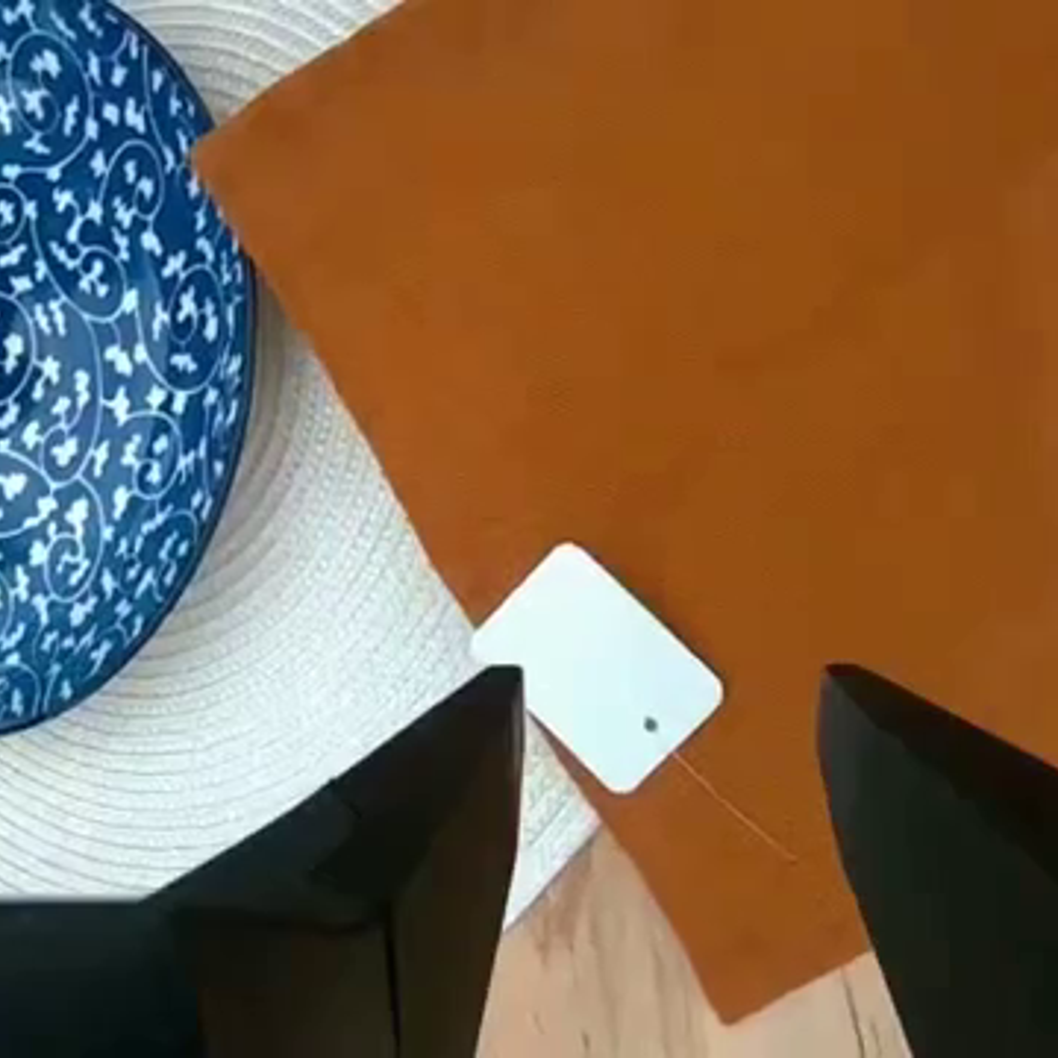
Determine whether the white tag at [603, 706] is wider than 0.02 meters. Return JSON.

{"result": true}

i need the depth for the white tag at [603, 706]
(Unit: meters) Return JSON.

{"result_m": 0.217}

